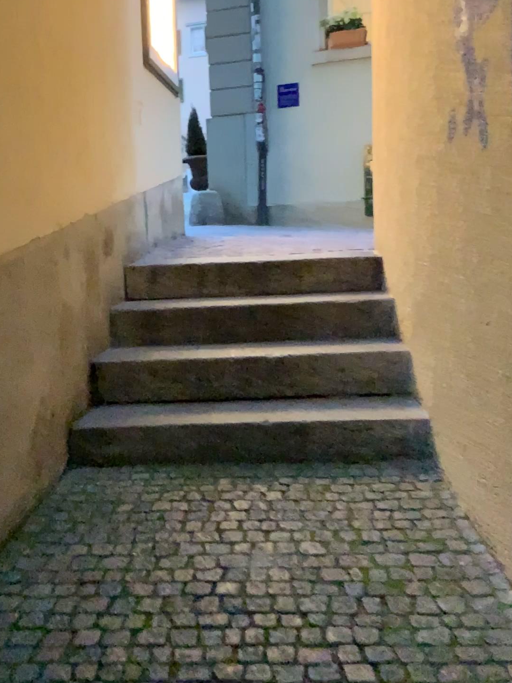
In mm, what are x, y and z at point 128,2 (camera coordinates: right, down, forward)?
(-628, -1661, 3640)

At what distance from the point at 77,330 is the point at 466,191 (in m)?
1.49

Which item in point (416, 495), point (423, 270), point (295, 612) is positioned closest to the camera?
point (295, 612)

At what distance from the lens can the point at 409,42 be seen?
2.80 m

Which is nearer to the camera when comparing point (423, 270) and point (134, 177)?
point (423, 270)

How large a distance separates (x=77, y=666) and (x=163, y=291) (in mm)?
2195

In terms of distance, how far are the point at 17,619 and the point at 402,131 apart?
224 cm

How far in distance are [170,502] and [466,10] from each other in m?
1.70

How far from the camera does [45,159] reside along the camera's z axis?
247 cm

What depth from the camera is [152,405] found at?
296 centimetres

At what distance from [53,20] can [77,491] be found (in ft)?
5.23

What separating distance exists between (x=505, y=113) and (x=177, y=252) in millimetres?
2449

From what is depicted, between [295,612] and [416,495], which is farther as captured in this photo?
[416,495]

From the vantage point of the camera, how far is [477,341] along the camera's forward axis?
2123mm

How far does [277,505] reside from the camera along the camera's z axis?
241 cm

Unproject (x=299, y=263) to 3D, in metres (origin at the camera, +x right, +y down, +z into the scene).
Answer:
(0.21, -0.38, 3.71)

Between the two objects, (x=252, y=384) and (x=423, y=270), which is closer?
(x=423, y=270)

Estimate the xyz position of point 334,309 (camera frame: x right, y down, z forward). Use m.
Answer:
(0.35, -0.14, 3.42)

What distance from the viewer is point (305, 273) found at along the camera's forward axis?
3.67 metres

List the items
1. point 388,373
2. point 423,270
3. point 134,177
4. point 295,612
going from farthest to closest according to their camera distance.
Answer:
point 134,177
point 388,373
point 423,270
point 295,612

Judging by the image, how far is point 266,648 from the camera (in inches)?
65.8

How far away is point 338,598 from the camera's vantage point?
1869 millimetres

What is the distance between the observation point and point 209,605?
1.85 meters
